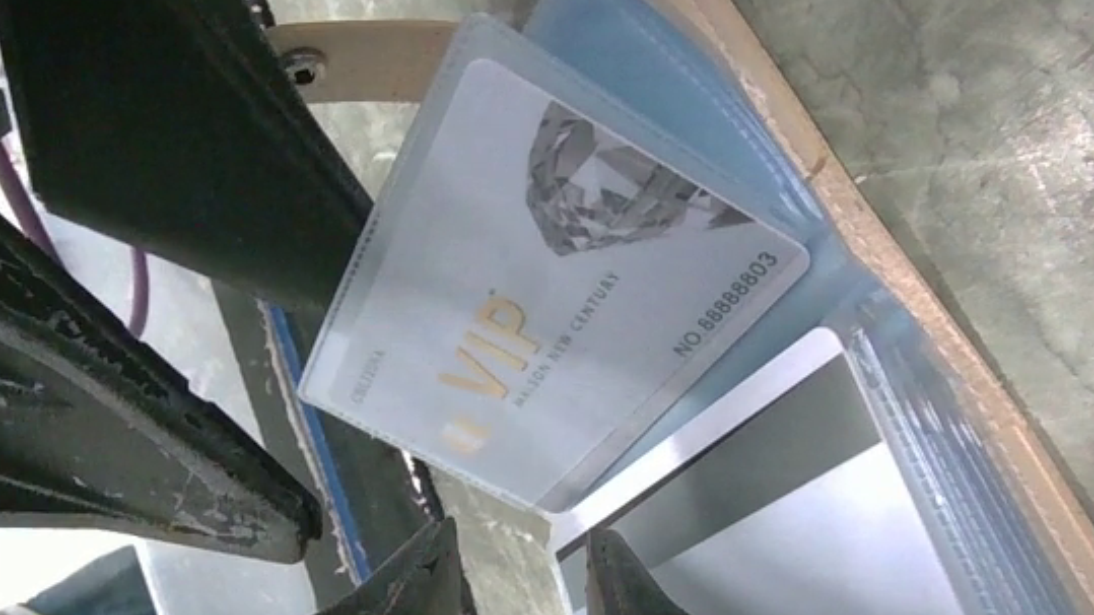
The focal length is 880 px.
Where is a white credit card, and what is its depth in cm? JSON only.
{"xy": [563, 275], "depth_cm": 13.1}
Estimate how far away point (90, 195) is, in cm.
13.6
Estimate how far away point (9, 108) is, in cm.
13.3
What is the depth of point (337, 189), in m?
0.140
